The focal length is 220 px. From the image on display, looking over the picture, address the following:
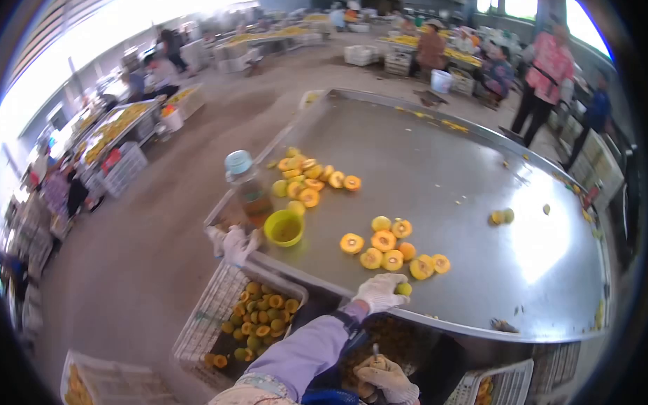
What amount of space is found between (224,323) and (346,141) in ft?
3.270

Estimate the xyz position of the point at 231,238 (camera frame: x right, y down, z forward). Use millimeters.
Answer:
(-262, 103, 569)

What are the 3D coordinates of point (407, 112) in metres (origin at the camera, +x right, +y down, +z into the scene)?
(0.470, -0.498, 1.063)

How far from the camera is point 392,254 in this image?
0.571 meters

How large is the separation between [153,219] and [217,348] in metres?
1.705

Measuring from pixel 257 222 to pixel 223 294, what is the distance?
14.62 inches

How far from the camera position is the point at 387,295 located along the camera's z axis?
43.9 centimetres

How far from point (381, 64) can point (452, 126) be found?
7.181ft

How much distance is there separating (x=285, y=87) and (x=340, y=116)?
1.703 meters

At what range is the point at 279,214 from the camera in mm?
645

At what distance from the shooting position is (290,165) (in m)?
0.811

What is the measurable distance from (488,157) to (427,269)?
33.32 inches

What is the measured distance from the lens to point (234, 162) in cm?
51.6

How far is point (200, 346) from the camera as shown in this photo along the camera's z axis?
63.4cm

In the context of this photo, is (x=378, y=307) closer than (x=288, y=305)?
Yes

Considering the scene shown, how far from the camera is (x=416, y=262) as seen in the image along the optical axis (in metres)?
0.555

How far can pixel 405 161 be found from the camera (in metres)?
0.839

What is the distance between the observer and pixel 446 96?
194.9 cm

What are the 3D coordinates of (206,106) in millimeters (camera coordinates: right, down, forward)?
(-1445, -1195, 2171)
